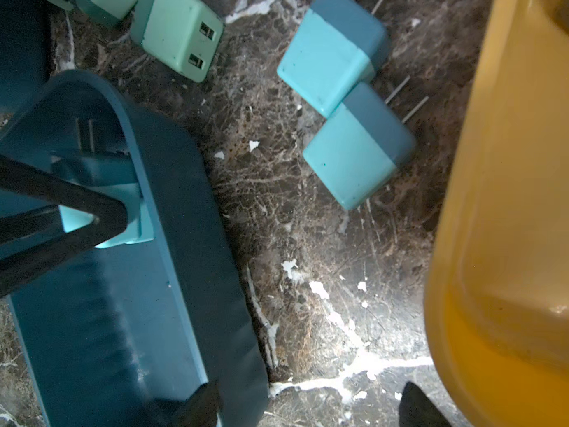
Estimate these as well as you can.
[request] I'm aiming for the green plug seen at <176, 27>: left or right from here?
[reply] Left!
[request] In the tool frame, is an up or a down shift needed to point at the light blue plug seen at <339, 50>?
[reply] You'd move up.
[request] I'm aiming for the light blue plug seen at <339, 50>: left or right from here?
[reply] Right!
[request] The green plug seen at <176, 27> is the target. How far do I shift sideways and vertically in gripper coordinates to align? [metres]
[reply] You'd move 0.080 metres left and 0.116 metres up.
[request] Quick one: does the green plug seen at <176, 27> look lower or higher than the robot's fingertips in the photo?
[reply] The green plug seen at <176, 27> is higher in the photo.
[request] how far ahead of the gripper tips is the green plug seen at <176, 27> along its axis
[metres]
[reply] It's 0.139 metres.
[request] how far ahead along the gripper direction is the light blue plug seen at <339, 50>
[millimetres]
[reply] 94 millimetres in the pointing direction.
